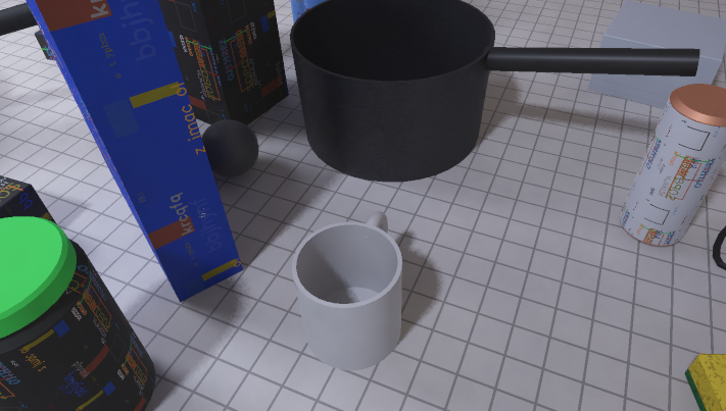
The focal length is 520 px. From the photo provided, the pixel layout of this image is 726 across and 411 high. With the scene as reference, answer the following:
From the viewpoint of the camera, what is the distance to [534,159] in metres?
0.53

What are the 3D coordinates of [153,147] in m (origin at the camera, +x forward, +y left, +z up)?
(0.332, 0.132, 0.037)

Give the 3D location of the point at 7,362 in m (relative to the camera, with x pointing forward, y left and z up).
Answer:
(0.261, 0.173, -0.077)

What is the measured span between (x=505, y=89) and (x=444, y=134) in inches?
7.45

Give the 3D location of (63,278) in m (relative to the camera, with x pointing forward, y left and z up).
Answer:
(0.272, 0.152, -0.037)

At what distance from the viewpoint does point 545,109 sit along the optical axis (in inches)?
23.52

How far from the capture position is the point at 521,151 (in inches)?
21.43

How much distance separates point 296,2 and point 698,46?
0.45 meters

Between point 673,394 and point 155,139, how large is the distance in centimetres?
38.3

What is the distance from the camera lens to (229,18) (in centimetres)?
51.5

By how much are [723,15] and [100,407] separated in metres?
0.91

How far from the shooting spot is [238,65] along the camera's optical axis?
21.62 inches

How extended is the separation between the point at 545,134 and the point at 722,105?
8.27 inches

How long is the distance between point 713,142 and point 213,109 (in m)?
0.47

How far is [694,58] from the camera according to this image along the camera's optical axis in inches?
15.53

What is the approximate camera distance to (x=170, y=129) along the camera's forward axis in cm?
33.1

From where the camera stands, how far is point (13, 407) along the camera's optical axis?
288mm

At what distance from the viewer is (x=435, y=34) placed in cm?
59.3
